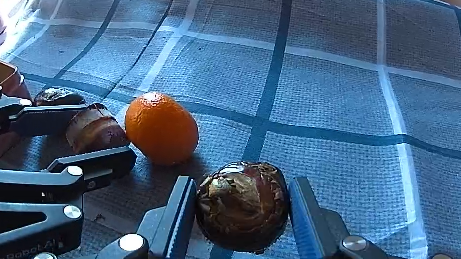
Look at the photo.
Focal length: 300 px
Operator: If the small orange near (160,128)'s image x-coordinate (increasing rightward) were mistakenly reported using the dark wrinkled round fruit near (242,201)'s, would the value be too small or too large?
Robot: too large
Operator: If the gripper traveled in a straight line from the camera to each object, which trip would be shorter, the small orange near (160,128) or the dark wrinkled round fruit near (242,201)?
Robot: the dark wrinkled round fruit
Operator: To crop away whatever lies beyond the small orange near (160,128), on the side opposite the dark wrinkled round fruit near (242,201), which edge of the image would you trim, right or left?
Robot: left
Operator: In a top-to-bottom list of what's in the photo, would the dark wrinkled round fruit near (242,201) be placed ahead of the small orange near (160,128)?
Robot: no
